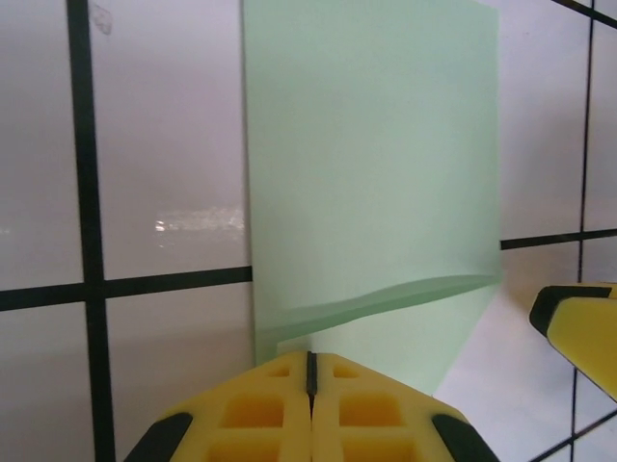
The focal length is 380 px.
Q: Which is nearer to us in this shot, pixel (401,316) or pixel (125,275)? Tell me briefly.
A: Of pixel (125,275) and pixel (401,316), the one nearer the lens is pixel (125,275).
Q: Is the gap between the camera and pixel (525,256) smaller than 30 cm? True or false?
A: true
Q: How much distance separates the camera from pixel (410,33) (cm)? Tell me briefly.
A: The range from the camera to pixel (410,33) is 11.8 cm.
